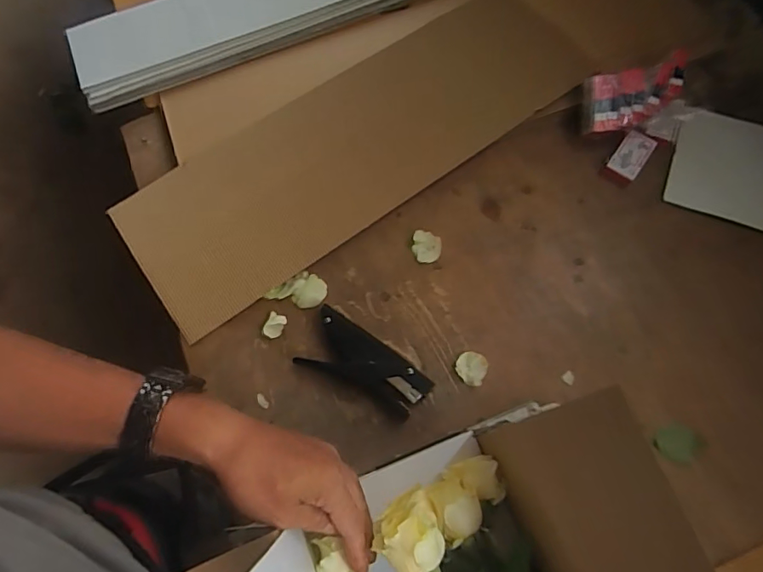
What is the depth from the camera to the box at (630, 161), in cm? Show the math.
Opposite edges: (645, 134), (613, 181)
True size across the view ≈ 7.4 cm
Size in the image = √((645 - 613)² + (181 - 134)²) = 57 px
Focal length ≈ 480 px
Distance from the camera = focal length · true size / size in the image = 480 · 7.4 / 57 = 62.3 cm
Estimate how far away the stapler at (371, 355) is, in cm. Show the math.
Opposite edges: (318, 324), (433, 388)
True size across the view ≈ 14.9 cm
Size in the image = √((433 - 318)² + (388 - 324)²) = 132 px
Distance from the camera = focal length · true size / size in the image = 480 · 14.9 / 132 = 54.2 cm
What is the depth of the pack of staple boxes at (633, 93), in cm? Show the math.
Opposite edges: (582, 110), (684, 82)
True size across the view ≈ 13.8 cm
Size in the image = √((684 - 582)² + (110 - 82)²) = 106 px
Distance from the camera = focal length · true size / size in the image = 480 · 13.8 / 106 = 62.5 cm
